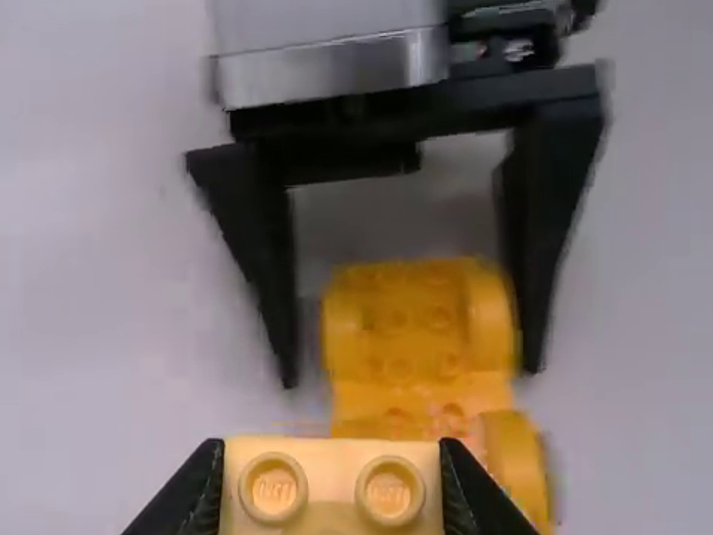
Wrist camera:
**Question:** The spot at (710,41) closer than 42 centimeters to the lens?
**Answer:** Yes

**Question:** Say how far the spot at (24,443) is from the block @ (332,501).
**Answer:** The distance is about 15.3 centimeters.

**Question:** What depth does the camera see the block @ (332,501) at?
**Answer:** The block @ (332,501) sits about 8.4 centimeters away.

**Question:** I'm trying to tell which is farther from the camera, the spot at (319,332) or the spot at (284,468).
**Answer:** The spot at (319,332), by depth.

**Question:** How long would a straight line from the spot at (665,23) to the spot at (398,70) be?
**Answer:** It comes to 24.1 centimeters.

